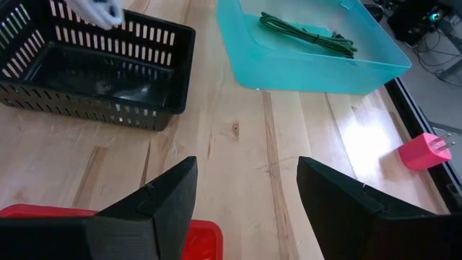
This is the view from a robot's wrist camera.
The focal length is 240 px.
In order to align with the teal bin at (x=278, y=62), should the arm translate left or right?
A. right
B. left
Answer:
A
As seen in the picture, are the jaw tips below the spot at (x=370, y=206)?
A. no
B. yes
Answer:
A
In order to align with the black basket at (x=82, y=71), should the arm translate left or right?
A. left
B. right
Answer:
A
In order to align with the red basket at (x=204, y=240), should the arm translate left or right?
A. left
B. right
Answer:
A
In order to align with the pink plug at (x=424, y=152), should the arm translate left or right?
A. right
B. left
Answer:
A
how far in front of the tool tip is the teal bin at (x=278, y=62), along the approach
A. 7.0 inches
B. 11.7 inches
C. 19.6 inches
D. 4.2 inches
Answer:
A
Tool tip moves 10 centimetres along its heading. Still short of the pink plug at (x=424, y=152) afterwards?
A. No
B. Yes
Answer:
B
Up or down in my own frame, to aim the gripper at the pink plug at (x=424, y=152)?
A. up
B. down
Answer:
B
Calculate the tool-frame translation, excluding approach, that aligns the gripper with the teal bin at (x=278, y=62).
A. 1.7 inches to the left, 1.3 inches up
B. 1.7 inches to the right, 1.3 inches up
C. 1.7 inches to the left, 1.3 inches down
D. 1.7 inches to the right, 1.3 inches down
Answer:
B
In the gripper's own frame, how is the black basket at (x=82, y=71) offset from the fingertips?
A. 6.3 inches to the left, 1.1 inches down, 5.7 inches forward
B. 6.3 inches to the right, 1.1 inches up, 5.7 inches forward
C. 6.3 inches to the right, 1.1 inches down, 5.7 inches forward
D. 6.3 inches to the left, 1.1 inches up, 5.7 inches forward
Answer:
D
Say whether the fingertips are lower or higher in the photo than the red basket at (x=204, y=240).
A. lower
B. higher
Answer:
B
